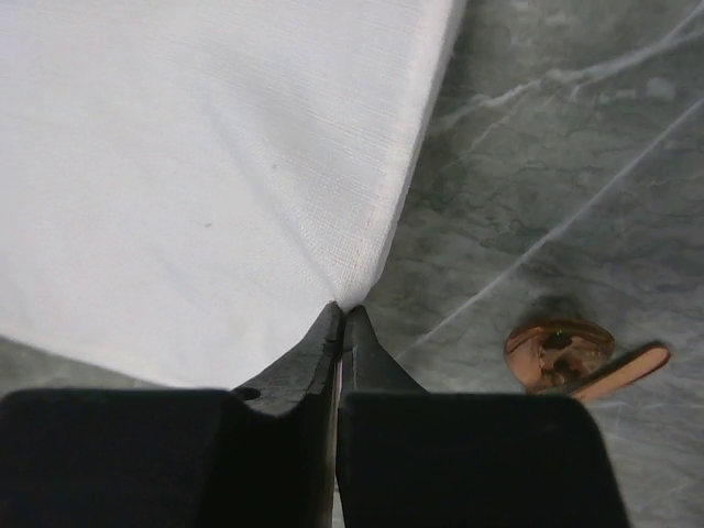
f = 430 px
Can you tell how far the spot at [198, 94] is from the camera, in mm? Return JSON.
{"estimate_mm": 178}
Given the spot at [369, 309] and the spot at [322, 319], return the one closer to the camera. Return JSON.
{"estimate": "spot at [322, 319]"}
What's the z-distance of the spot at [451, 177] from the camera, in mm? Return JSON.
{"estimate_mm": 166}
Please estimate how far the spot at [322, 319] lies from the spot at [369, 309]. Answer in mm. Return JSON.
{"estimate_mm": 82}
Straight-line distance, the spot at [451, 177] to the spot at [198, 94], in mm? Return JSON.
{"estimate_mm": 109}
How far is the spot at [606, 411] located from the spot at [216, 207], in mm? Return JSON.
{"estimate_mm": 204}
